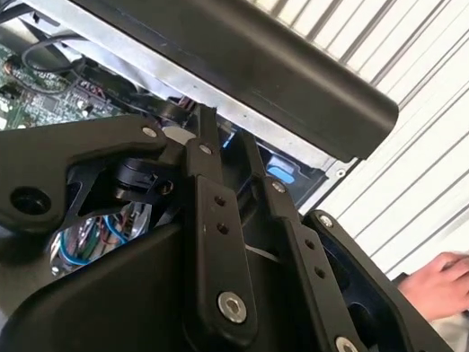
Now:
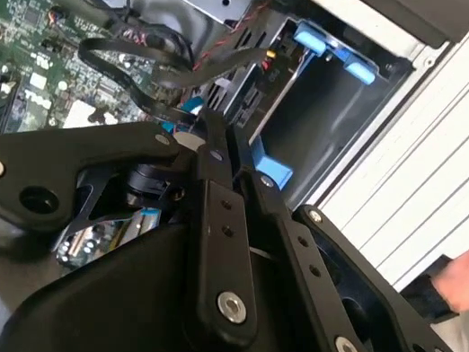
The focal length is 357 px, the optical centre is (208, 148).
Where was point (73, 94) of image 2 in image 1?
hidden
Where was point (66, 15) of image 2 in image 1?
[23, 65]
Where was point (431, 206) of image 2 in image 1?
[380, 240]
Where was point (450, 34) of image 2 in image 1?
[357, 153]
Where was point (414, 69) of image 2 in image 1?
[327, 178]
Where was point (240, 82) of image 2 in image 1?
hidden
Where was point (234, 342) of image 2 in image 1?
on the gripper
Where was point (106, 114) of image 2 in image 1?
hidden
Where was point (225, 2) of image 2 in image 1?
hidden
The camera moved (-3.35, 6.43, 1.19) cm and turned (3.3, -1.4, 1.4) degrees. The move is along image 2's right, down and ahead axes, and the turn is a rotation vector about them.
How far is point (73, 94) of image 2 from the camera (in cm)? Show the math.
Same point in image 1: hidden, so can't triangulate
Estimated depth ≈ 34.2 cm
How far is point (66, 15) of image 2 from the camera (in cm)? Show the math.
Same point in image 1: (23, 65)
Lens distortion: small
With the camera's turn undone = (23, 65) rotated by (-3.3, 1.4, -1.4) degrees = (34, 92)
Parallax in y = 92 − 15 = 77 px
Pixels from centre = 92 − 148 = -56 px
Depth = (focal length × move down − pixels from centre × move ahead) ÷ parallax = (357 × 6.43 − (-56) × 1.19) ÷ 77 = (2295.51 − (-66.64)) ÷ 77 = 2362.15 ÷ 77 = 30.7 cm
